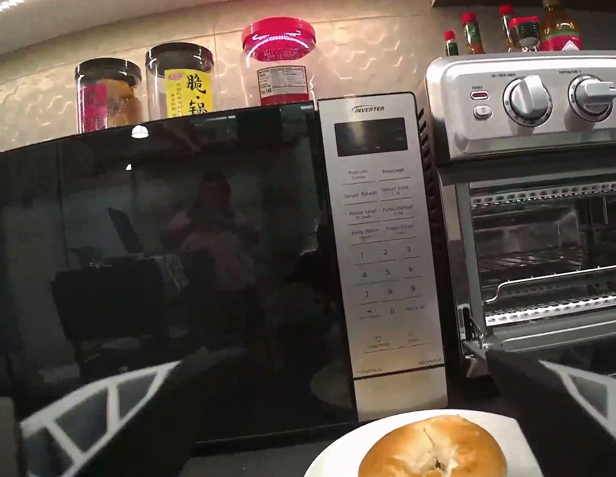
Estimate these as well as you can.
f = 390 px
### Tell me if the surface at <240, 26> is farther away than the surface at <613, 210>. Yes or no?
Yes

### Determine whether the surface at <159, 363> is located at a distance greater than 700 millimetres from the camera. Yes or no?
No

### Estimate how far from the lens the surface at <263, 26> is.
I'd say 601 millimetres.

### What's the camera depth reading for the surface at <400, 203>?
Roughly 331 millimetres from the viewpoint.

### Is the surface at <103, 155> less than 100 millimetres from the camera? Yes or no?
No

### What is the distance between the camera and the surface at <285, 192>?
337 millimetres from the camera.

